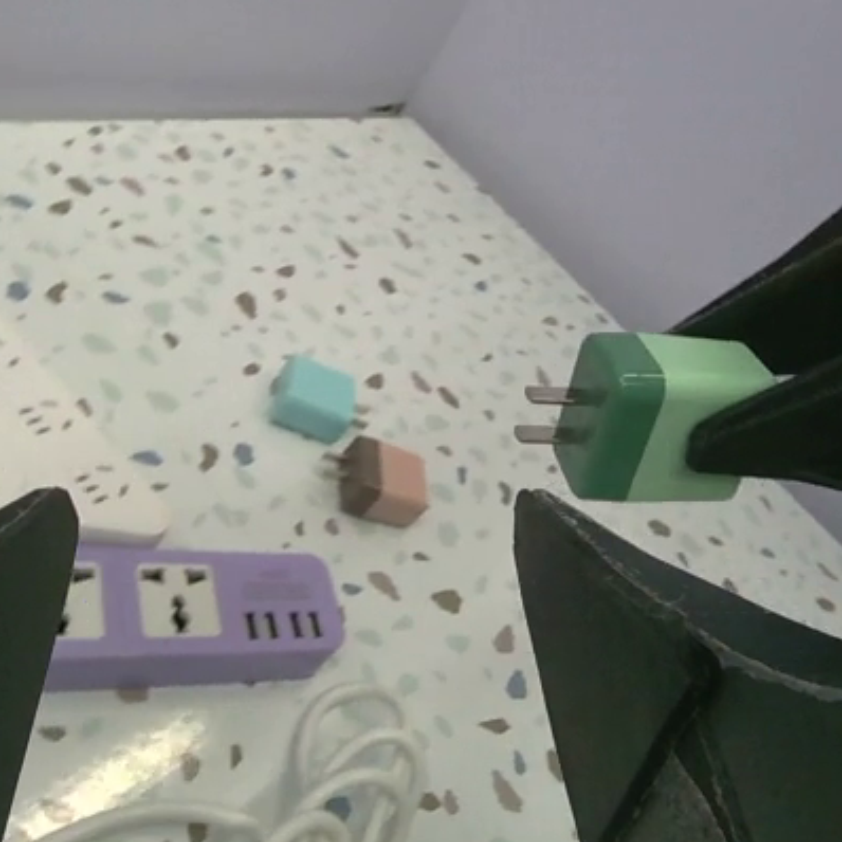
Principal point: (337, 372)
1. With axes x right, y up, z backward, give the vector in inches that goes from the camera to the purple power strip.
(-2.9, -4.0, -13.2)
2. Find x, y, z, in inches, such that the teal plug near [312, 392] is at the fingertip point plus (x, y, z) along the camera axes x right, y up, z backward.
(-0.3, 0.5, -13.1)
